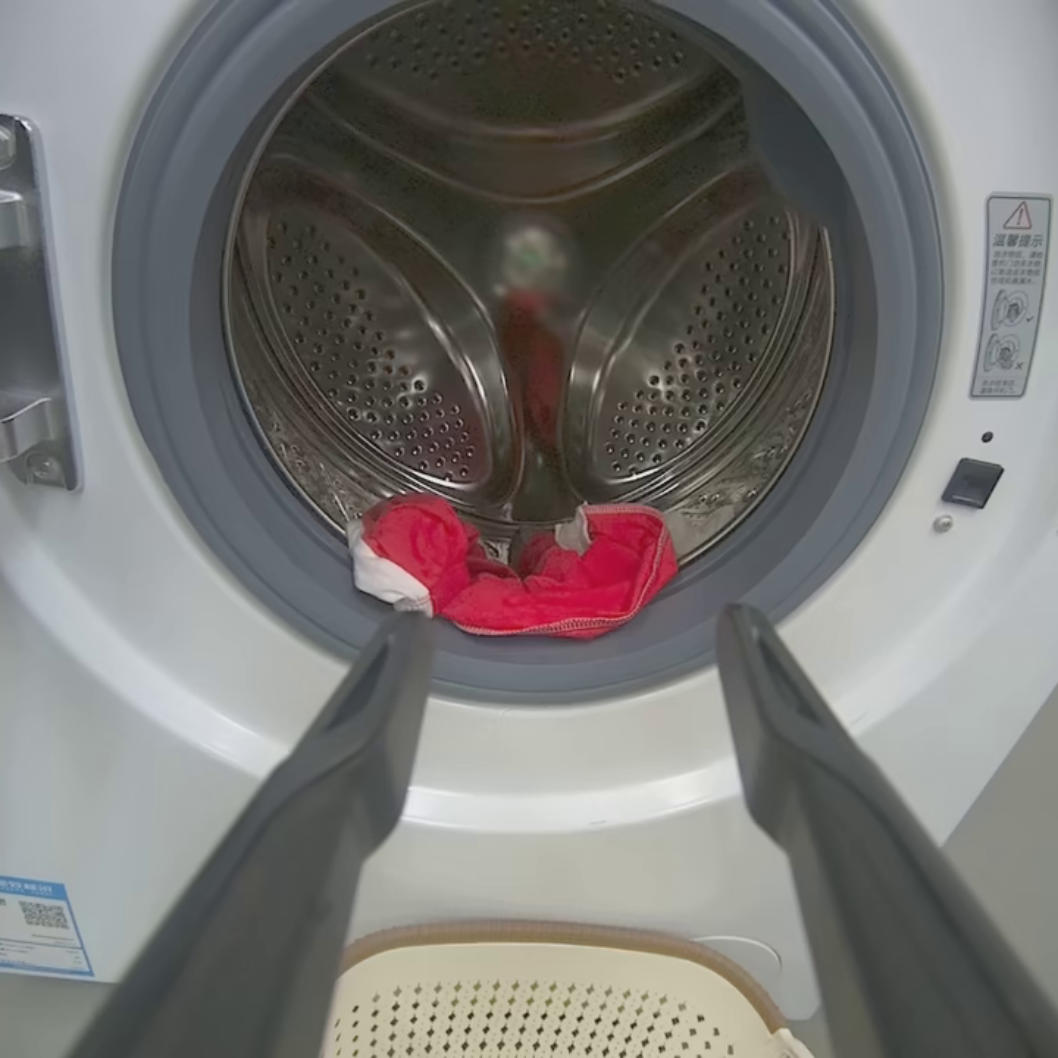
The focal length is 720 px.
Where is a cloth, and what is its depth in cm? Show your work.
Position in the image: (594, 570)
Endpoints: (353, 560), (673, 575)
Size in the image = √((673 - 353)² + (575 - 560)²) = 320 px
Real size ≈ 17.5 cm
Depth = focal length · real size / size in the image = 720 · 17.5 / 320 = 39.4 cm
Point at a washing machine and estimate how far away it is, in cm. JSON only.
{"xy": [437, 237], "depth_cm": 59.5}
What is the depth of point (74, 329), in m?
0.272
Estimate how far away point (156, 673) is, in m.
0.352
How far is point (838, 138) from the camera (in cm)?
25.2
